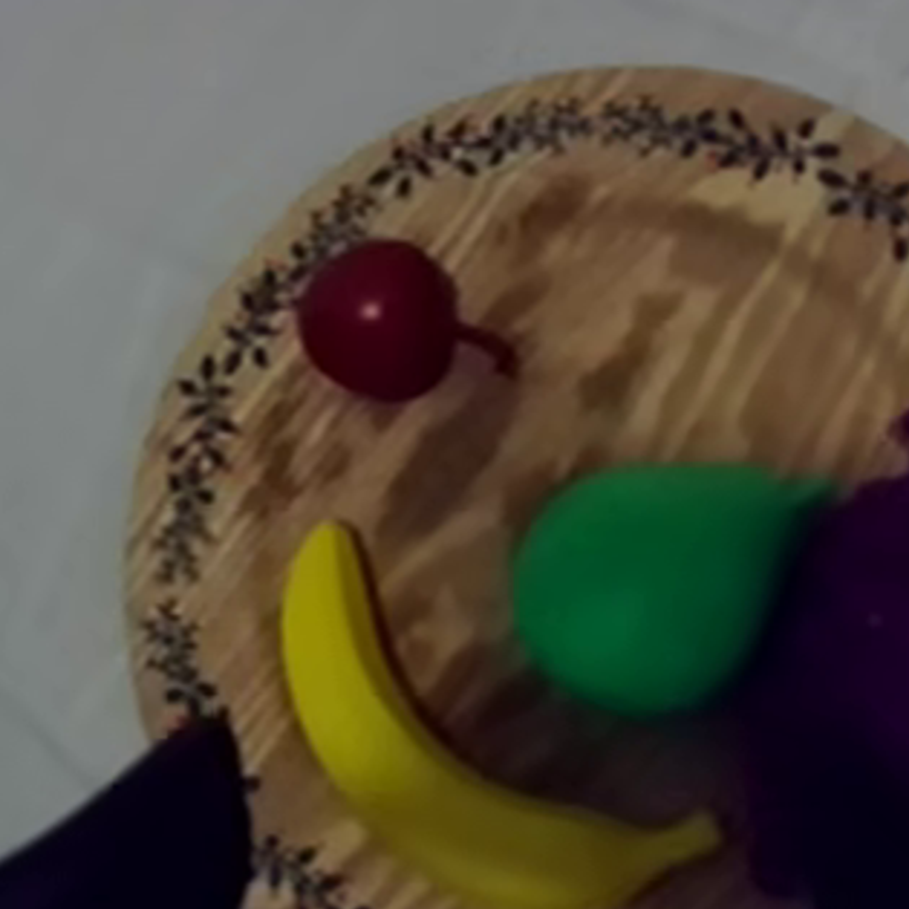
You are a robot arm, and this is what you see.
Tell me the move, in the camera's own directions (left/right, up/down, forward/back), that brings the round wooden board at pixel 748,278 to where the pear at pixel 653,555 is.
left: 0.034 meters / down: 0.080 meters / back: 0.067 meters

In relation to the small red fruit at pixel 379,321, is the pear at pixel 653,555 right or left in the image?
right

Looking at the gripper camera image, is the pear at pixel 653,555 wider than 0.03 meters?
yes

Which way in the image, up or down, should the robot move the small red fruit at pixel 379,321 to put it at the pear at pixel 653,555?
down

